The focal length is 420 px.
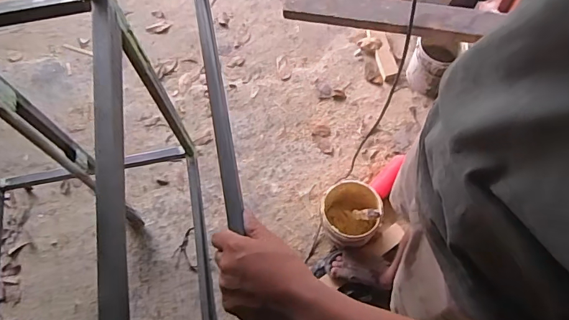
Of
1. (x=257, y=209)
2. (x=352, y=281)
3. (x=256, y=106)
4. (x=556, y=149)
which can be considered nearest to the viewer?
(x=556, y=149)

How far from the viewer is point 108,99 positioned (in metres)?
0.636

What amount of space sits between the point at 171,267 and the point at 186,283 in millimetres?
76

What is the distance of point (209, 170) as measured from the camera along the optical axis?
1.573m

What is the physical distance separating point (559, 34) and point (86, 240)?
5.036 ft

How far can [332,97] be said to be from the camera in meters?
1.664

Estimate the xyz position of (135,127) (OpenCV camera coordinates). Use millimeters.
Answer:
(-571, -123, 1629)

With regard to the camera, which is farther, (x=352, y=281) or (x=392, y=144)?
(x=392, y=144)

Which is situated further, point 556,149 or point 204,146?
point 204,146

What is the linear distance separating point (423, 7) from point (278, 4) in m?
1.304

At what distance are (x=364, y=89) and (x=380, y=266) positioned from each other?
0.725 metres

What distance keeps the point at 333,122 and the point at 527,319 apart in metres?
1.262

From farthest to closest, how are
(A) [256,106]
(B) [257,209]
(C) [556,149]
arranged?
(A) [256,106] > (B) [257,209] > (C) [556,149]

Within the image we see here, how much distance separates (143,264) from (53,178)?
15.81 inches

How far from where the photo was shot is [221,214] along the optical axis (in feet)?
4.869

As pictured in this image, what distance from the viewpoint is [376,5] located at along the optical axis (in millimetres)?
682

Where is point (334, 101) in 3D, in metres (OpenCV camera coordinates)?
(0.200, -0.230, 1.654)

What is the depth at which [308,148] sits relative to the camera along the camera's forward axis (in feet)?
5.226

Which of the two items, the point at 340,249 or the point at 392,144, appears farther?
the point at 392,144

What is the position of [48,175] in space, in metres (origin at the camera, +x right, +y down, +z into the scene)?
(-0.691, 0.045, 1.244)

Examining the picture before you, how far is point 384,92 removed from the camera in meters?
1.668

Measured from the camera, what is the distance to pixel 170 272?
1418 mm

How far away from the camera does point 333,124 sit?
162.0 centimetres
